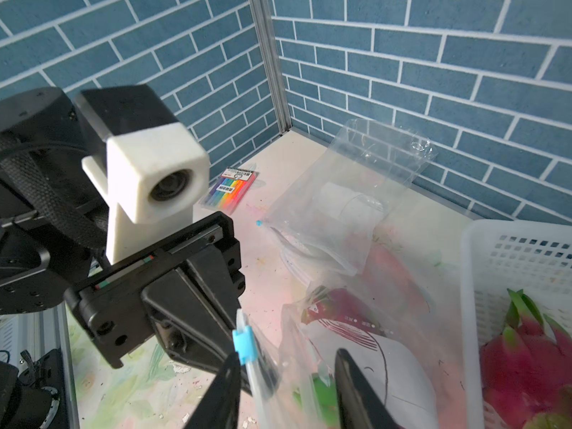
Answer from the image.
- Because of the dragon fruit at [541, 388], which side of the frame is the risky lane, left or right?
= right
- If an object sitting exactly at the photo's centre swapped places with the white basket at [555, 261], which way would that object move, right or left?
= right
